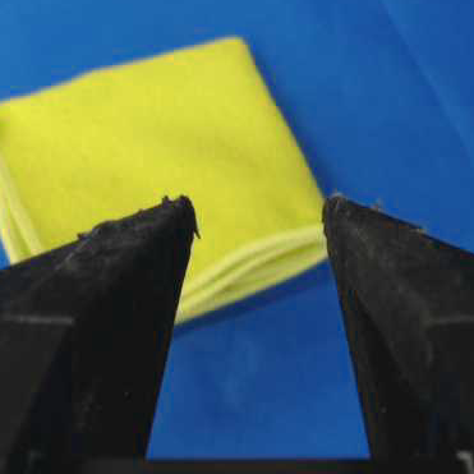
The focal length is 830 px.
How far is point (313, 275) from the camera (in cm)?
39.7
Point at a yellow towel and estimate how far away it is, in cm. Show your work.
Position in the image: (78, 153)
Edge pixels: (2, 241), (295, 143)
Apparent size = √((295 − 2)² + (241 − 143)²) = 309 px
Real size ≈ 15.1 cm
Depth = focal length × real size ÷ apparent size = 830 × 15.1 ÷ 309 = 40.6 cm
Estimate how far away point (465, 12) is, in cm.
48.7
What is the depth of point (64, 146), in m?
0.424
